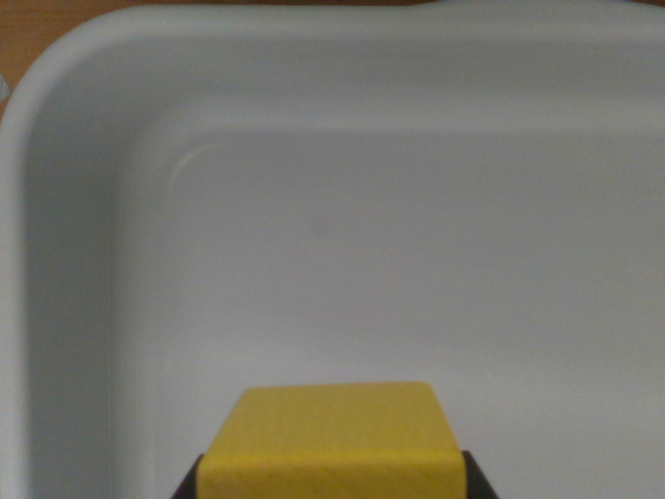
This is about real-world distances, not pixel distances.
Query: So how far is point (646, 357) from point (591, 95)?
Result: 190 mm
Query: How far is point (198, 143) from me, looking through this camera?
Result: 456 mm
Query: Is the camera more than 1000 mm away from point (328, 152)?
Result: No
